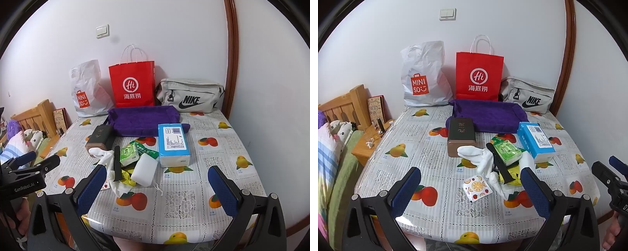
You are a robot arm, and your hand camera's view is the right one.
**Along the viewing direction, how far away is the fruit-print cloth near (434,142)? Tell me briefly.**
38.7 cm, roughly.

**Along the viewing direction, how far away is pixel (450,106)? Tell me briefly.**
58.6 cm, roughly.

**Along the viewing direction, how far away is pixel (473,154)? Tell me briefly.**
30.3 cm, roughly.

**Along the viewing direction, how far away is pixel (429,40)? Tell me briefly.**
48.3 cm, roughly.

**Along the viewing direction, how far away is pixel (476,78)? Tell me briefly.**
53.6 cm, roughly.

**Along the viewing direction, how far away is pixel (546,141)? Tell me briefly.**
35.0 cm, roughly.

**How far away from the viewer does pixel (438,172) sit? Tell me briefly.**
Roughly 30.1 cm.

